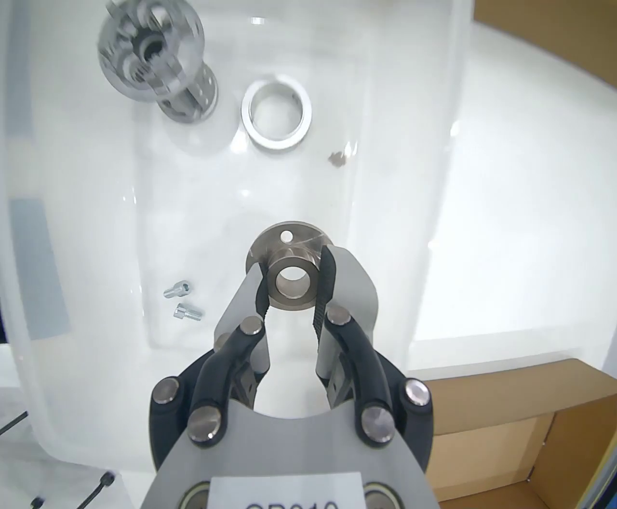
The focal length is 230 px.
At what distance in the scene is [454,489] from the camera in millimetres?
240

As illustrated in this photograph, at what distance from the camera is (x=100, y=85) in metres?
0.16

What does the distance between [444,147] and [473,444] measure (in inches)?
11.88

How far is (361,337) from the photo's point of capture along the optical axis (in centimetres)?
7.8

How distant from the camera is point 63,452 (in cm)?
21.3

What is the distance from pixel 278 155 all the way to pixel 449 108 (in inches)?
5.71

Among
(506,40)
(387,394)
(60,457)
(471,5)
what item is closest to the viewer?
(387,394)

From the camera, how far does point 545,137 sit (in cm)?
18.9

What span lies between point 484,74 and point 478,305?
201mm

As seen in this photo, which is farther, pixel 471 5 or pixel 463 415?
pixel 463 415

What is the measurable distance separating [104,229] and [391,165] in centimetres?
23.4

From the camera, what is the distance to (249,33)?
16.2cm

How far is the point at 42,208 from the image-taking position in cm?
17.3

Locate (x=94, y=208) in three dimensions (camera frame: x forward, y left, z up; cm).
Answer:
(17.6, 16.2, 3.0)

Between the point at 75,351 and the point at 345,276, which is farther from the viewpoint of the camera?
the point at 75,351

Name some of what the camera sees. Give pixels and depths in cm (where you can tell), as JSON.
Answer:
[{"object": "flanged bushing", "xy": [288, 239], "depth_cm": 12.7}, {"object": "machined hub", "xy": [154, 68], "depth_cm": 11.3}, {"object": "bright aluminium ring", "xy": [275, 116]}]

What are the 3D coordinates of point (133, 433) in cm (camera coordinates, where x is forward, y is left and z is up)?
(21.2, 16.2, -17.9)

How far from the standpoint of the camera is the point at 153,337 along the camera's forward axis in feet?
0.64
